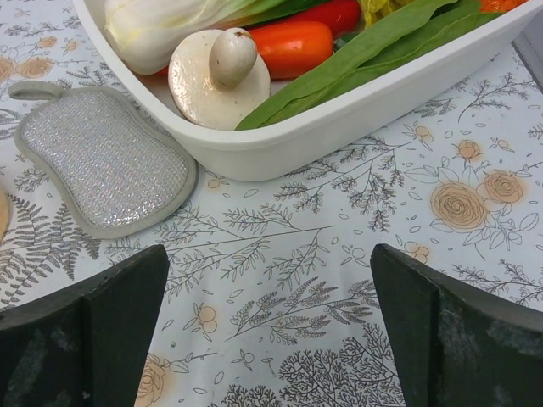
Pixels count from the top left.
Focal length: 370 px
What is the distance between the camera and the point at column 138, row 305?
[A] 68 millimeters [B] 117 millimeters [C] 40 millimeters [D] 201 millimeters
[B]
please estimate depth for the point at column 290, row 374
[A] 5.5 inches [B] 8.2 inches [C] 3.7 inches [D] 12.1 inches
[B]
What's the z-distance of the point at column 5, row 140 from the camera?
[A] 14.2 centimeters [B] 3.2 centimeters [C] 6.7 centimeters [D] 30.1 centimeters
[D]
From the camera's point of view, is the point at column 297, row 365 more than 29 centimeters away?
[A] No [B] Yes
[A]
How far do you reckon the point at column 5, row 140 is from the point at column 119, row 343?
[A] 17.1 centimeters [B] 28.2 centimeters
[B]
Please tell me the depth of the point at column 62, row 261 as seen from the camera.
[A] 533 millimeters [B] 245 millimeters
[B]
